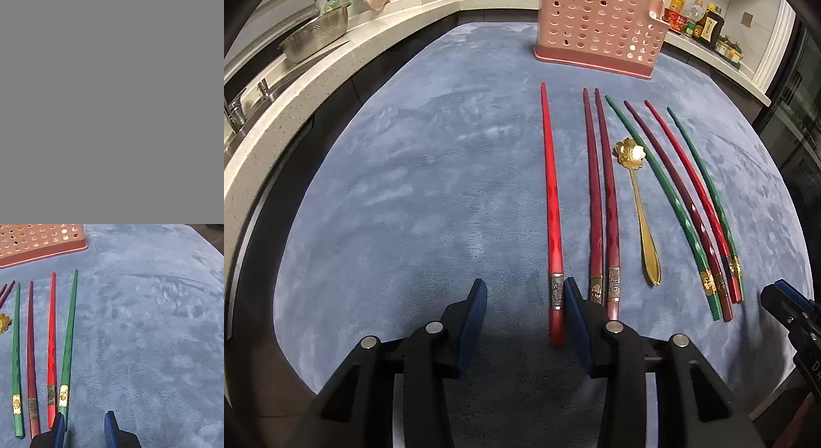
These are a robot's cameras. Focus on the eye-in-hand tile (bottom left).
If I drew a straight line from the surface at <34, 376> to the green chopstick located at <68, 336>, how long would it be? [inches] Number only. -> 2.2
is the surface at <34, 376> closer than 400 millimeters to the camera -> yes
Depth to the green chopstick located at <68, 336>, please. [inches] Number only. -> 7.8
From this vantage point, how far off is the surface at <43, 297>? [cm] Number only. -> 24.9
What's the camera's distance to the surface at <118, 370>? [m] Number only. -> 0.171
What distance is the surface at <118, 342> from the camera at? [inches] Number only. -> 7.6
